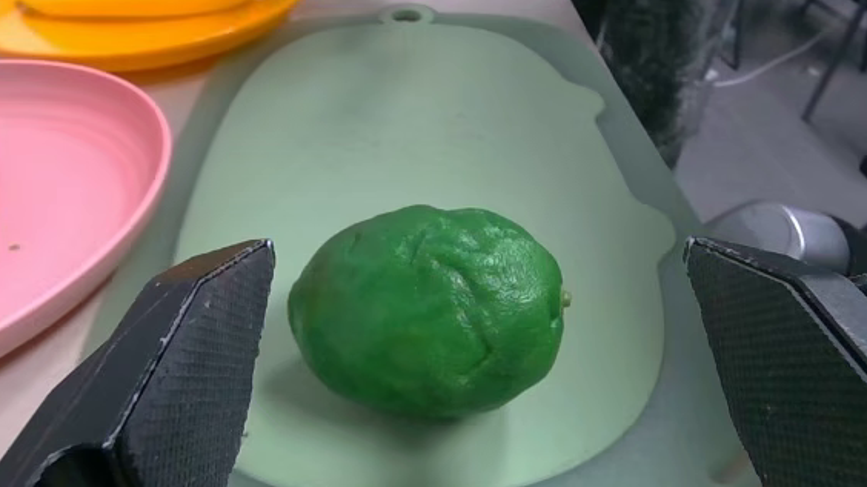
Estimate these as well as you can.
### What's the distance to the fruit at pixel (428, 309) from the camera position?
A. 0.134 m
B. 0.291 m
A

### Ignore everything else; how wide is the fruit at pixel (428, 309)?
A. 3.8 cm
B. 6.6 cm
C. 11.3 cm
B

